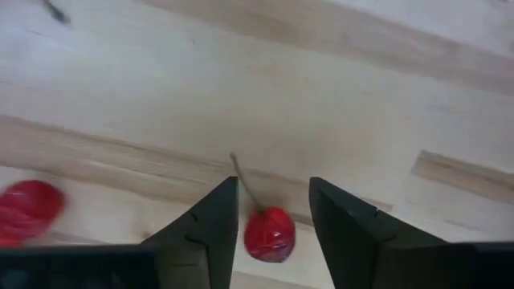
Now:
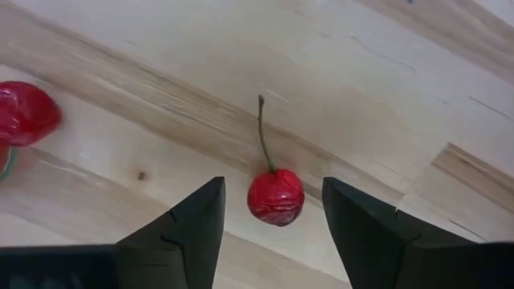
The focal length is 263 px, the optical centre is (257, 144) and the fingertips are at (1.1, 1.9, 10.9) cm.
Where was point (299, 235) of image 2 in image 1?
[299, 265]
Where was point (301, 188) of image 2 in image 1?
[291, 222]
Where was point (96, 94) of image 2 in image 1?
[93, 175]
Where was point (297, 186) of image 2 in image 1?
[287, 222]
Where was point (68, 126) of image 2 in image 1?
[72, 207]
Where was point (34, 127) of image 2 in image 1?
[44, 216]
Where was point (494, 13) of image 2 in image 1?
[427, 31]
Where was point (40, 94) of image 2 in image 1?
[46, 187]
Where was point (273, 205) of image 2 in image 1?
[268, 245]
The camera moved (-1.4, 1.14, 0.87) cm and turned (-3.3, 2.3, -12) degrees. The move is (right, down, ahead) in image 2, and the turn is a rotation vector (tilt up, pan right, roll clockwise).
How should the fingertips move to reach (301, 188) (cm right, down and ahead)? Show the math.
In image 1: (291, 222)
Lens distortion: small
Corrected for the turn = (291, 222) rotated by (3.3, -2.3, 12) degrees = (265, 210)
Disparity in x = 265 − 301 = -36 px
Pixels from centre = 265 − 257 = 8 px
Depth = (focal length × move right − pixels from centre × move ahead) / disparity = (263 × (-1.4) − 8 × 0.87) / (-36) = (-368.2 − 6.96) / (-36) = -375.16 / (-36) = 10.4 cm
Right of the camera = (x − centre x) × depth / focal length = (301 − 257) × 10.4 / 263 = 1.7 cm
Down from the camera = (y − centre y) × depth / focal length = (188 − 144) × 10.4 / 263 = 1.7 cm
Offset = (right, down, depth) − fingertips = (1.7, 1.7, 10.4) − (1.1, 1.9, 10.9) = (0.6, -0.2, -0.5) cm
Between the fingers? yes
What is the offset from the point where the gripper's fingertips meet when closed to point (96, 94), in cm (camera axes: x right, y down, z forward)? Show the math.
In image 1: (93, 175)
Lens distortion: small
Corrected for the turn = (93, 175) rotated by (3.3, -2.3, 12) degrees = (77, 124)
Disparity in y = 124 − 94 = 30 px
Pixels from centre = 124 − 144 = -20 px
Depth = (focal length × move down − pixels from centre × move ahead) / disparity = (263 × 1.14 − (-20) × 0.87) / 30 = (299.82 − (-17.4)) / 30 = 317.22 / 30 = 10.6 cm
Right of the camera = (x − centre x) × depth / focal length = (96 − 257) × 10.6 / 263 = -6.5 cm
Down from the camera = (y − centre y) × depth / focal length = (94 − 144) × 10.6 / 263 = -2.0 cm
Offset = (right, down, depth) − fingertips = (-6.5, -2.0, 10.6) − (1.1, 1.9, 10.9) = (-7.6, -3.9, -0.3) cm
Between the fingers? no
